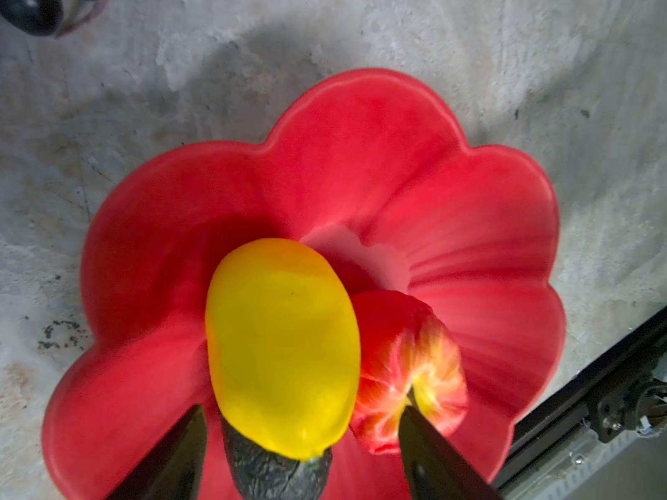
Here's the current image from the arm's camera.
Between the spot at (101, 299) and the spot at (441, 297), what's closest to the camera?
Of the two, the spot at (101, 299) and the spot at (441, 297), the one nearest the camera is the spot at (101, 299).
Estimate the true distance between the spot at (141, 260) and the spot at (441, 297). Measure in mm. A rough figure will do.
The real-world distance between the spot at (141, 260) and the spot at (441, 297) is approximately 173 mm.
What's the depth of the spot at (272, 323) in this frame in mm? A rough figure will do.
The camera is separated from the spot at (272, 323) by 96 mm.
